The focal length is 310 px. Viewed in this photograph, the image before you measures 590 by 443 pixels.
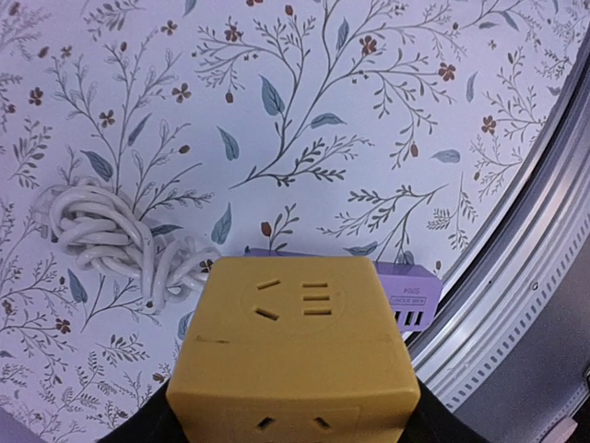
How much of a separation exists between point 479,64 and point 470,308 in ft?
0.78

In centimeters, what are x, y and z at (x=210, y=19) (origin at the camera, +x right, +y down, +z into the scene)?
(-6.1, -14.7, 19.9)

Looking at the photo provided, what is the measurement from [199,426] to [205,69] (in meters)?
0.22

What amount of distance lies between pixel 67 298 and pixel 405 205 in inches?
12.03

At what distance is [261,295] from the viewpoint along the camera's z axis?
0.296 feet

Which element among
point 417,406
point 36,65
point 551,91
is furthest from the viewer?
point 551,91

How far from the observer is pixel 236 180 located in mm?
226

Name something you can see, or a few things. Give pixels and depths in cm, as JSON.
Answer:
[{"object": "cube", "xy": [295, 351], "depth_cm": 7.1}, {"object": "purple strip", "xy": [410, 290], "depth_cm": 22.6}]

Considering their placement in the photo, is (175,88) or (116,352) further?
(116,352)

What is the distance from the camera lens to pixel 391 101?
22.7cm

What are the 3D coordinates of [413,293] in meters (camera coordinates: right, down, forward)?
(0.094, 0.060, 0.227)

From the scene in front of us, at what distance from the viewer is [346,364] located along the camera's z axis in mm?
67

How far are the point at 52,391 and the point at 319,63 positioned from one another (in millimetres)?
426

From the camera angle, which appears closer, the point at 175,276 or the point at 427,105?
the point at 175,276

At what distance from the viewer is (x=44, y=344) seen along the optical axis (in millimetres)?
232

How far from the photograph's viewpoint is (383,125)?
23.0 cm

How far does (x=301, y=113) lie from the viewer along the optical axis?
22.1cm

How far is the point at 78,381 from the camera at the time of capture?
244 mm
